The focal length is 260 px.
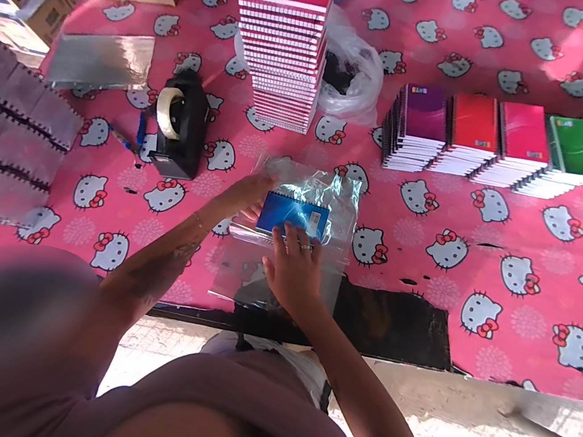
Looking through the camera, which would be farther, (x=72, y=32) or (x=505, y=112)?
(x=72, y=32)

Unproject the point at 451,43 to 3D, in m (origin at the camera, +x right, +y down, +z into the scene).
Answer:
(0.452, -0.496, 0.737)

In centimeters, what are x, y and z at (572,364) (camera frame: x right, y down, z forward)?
(55.2, 28.7, 51.0)

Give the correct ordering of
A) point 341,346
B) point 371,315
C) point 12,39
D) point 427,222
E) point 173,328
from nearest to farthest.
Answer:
1. point 341,346
2. point 371,315
3. point 427,222
4. point 173,328
5. point 12,39

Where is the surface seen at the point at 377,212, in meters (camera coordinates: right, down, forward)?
(0.195, -0.015, 0.591)

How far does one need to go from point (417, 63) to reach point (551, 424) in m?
1.84

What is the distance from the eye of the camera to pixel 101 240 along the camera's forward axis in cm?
56.9

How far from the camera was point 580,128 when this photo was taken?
0.54 metres

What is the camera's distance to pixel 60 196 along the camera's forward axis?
1.971ft

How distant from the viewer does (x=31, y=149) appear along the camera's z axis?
550 mm

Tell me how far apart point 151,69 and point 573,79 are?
1151 millimetres

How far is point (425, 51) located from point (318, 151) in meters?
0.44

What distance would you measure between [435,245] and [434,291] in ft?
0.32

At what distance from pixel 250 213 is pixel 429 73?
618mm

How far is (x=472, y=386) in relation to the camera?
1.33 meters

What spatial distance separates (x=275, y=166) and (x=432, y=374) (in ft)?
4.52

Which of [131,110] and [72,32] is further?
[72,32]

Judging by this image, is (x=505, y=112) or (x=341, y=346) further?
(x=505, y=112)

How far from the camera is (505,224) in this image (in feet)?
1.92

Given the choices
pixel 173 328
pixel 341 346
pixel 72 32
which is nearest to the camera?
pixel 341 346

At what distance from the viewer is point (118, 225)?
0.58 meters

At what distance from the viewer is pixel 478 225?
58.5 cm

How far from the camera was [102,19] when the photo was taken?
30.02 inches
